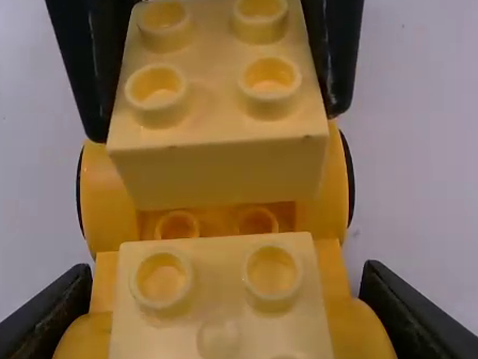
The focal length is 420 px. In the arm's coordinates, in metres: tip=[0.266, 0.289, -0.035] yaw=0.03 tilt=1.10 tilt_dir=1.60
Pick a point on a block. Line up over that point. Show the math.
Block: at (219, 120)
Spot straight below the gripper: (229, 288)
Offset right in the image ≈ -0.001 m
Offset up in the image ≈ 0.010 m
Image right, in the arm's axes = (cos(yaw), sin(yaw)) = (cos(0.03), sin(0.03)) = (1.000, 0.030)
Image up, in the arm's axes = (-sin(yaw), cos(yaw)) = (-0.030, 1.000)
Move = offset right * image right + offset up * image up = -0.001 * (1.000, 0.030) + 0.010 * (-0.030, 1.000) = (-0.001, 0.010) m
New position = tip + move = (0.266, 0.289) + (-0.001, 0.010) = (0.265, 0.299) m
Distance to move = sqrt((-0.001)^2 + 0.010^2) = 0.010 m
Lined up to begin with (within 0.02 m)? 0.010 < 0.02, so yes
